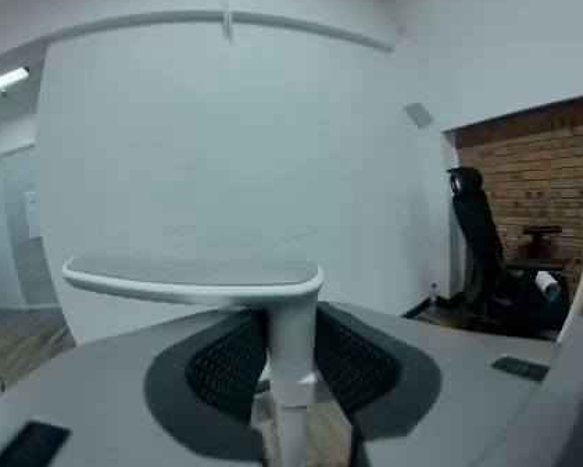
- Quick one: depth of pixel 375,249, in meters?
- 1.259 meters
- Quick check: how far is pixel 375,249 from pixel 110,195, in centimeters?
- 142.5 centimeters
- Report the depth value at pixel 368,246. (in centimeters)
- 123.5 centimeters
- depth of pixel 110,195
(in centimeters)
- 71.5 centimeters
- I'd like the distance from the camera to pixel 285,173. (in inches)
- 38.9 inches
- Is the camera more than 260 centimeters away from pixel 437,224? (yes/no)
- no
